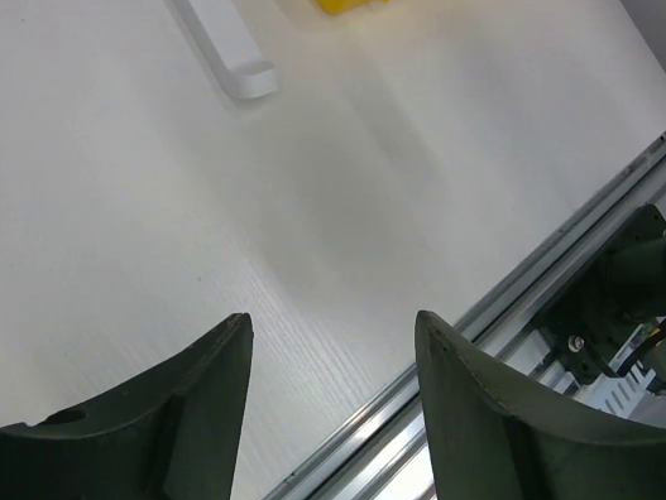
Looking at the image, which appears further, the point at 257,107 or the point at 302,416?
the point at 257,107

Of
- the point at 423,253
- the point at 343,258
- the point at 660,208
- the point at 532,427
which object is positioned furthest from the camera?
the point at 660,208

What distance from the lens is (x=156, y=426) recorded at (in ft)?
0.23

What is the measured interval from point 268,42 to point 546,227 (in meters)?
0.27

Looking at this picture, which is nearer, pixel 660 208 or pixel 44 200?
pixel 44 200

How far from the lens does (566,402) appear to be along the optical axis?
83mm

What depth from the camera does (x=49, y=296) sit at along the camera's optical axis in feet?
0.86

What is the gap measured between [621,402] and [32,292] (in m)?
0.44

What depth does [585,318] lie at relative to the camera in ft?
1.31

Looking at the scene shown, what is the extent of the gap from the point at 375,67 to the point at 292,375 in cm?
24.5

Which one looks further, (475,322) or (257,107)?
(475,322)

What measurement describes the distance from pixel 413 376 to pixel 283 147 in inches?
7.19

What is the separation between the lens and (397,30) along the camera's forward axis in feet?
1.34

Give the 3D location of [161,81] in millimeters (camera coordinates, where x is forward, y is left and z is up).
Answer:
(318, 111, 108)

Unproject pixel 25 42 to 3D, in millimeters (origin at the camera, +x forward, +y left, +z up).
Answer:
(291, 182, 123)

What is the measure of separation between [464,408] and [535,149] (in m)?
0.40

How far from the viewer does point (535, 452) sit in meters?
0.06

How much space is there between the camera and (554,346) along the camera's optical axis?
1.283 ft

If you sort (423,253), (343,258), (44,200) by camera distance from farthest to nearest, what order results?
(423,253) → (343,258) → (44,200)

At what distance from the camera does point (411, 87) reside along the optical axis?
0.40 meters

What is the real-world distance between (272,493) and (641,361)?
34.2cm

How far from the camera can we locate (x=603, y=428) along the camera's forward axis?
6.7 centimetres

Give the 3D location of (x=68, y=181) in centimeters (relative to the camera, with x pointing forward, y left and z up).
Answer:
(28.1, 15.2, 3.9)
